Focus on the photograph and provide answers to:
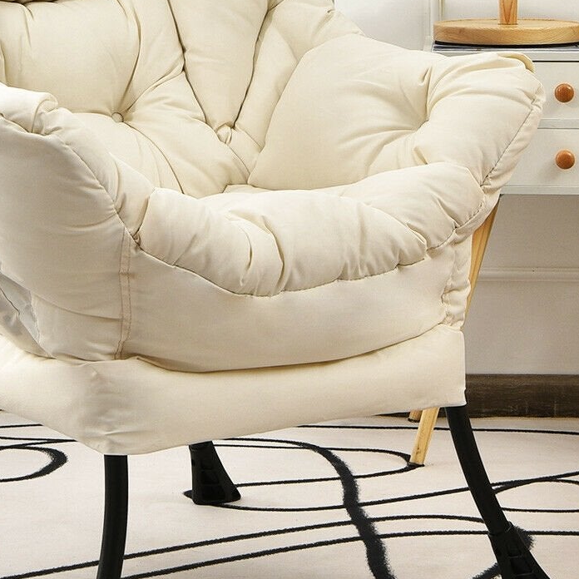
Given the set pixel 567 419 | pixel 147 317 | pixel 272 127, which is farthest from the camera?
pixel 567 419

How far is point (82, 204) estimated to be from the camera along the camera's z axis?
4.75ft

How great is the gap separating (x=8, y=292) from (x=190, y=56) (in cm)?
65

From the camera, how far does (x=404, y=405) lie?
1.78 meters

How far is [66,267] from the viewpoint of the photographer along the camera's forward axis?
1.49 metres

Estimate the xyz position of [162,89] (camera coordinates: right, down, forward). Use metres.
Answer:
(-0.18, -0.29, 2.08)

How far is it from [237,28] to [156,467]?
2.42ft

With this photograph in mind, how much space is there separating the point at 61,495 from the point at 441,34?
0.99m

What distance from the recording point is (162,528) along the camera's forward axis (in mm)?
2125

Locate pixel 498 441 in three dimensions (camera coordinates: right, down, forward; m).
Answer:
(0.36, 0.26, 2.60)

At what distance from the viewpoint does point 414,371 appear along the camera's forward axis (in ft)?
5.83

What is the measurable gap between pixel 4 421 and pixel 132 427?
1102 mm

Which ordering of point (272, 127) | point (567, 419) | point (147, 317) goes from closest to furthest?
1. point (147, 317)
2. point (272, 127)
3. point (567, 419)

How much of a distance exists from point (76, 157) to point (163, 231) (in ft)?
0.46

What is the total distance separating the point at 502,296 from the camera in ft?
9.11

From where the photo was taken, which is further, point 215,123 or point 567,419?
point 567,419

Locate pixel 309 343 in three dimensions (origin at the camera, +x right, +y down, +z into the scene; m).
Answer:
(0.02, 0.06, 1.68)

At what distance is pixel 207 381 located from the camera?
1630 millimetres

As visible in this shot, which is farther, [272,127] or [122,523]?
[272,127]

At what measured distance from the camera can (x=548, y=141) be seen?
2.38m

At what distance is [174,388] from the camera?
1.60m

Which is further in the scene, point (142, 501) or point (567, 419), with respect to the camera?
point (567, 419)

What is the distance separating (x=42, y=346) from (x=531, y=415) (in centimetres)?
139
